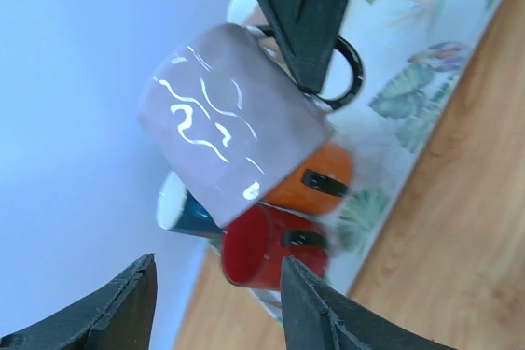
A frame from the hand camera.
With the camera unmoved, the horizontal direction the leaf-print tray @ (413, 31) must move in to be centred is left.
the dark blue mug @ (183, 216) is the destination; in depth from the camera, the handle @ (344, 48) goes farther
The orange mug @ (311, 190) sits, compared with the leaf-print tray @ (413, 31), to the left in the photo.
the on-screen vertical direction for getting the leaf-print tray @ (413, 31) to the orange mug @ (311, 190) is down
